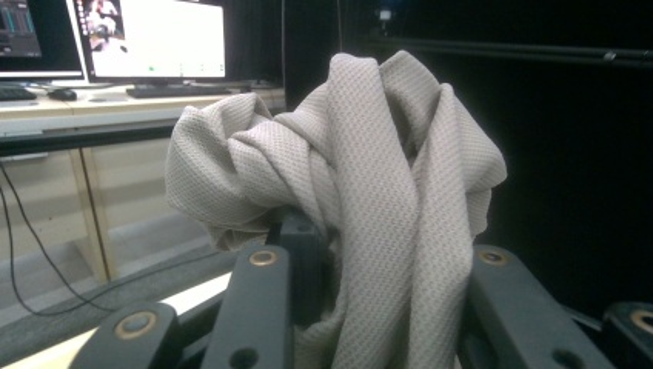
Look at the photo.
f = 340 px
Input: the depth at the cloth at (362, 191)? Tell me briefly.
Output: Maybe 77 mm.
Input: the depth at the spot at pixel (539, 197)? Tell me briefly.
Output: Maybe 964 mm.
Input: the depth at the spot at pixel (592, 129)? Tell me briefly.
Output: Maybe 852 mm.
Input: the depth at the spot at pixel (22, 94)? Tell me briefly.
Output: Maybe 1159 mm.
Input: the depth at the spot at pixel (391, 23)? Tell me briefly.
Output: Maybe 1257 mm.
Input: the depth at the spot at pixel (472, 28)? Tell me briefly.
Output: Maybe 1027 mm.
